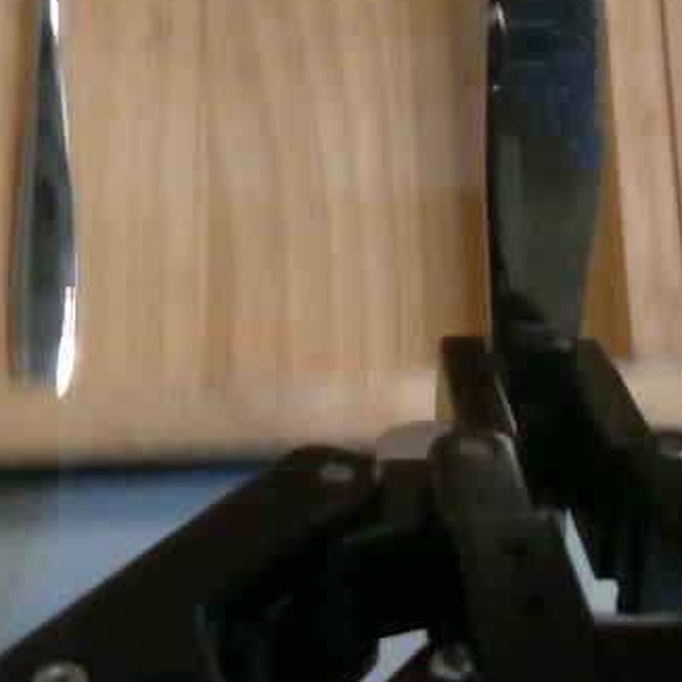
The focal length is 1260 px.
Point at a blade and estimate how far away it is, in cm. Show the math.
Position in the image: (547, 149)
Edges: (490, 23), (599, 23)
Span in pixels = 599 − 490 = 109 px
Actual span ≈ 1.5 cm
Distance = focal length × actual span / span in pixels = 1260 × 1.5 / 109 = 17.3 cm
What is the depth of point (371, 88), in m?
0.411
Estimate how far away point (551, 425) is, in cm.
16.8
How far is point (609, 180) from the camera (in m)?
0.324
